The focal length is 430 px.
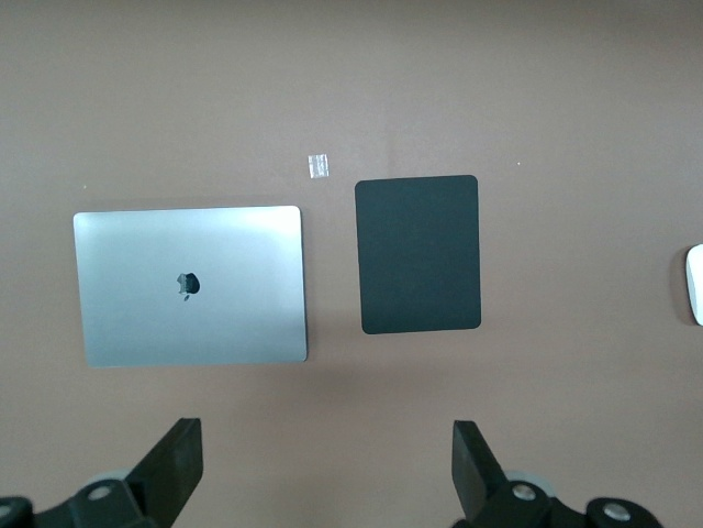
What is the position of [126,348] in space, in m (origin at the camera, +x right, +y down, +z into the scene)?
(-0.310, 0.108, 0.575)

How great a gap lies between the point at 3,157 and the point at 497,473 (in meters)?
0.697

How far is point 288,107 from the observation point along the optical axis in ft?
1.798

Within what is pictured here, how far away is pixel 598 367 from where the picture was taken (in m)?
0.585

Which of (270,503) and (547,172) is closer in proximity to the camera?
(547,172)

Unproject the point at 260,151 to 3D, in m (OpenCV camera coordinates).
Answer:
(-0.123, -0.153, 0.554)

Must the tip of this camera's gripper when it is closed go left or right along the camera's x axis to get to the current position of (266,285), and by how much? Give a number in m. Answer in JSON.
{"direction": "left", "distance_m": 0.107}

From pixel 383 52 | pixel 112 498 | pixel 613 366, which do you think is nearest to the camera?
pixel 112 498

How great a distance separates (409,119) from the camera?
54.9 centimetres

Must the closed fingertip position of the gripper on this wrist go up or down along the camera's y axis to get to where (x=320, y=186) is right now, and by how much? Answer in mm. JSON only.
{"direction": "up", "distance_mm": 170}

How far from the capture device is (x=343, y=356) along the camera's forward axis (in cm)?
58.3

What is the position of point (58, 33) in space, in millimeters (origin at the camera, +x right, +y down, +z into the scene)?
(-378, -300, 539)

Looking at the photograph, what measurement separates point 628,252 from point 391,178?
33.4 centimetres

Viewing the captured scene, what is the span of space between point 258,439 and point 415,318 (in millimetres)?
279

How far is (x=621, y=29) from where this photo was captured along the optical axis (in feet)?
1.759

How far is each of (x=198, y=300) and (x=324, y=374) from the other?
197mm

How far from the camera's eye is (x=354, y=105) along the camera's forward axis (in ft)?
1.796

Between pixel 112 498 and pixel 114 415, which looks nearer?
pixel 112 498

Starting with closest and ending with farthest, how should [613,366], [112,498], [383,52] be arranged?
1. [112,498]
2. [383,52]
3. [613,366]

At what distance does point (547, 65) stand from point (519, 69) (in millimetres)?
37

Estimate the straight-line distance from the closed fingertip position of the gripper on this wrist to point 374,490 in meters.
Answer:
0.509

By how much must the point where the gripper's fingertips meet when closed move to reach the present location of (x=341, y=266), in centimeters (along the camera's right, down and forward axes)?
(-0.8, -6.5, 40.6)

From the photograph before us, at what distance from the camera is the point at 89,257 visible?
1.841 ft

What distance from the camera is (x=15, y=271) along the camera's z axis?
57.2 cm

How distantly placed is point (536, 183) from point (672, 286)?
236 millimetres

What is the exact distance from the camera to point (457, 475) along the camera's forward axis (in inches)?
5.56

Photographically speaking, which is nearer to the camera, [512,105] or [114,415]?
[512,105]
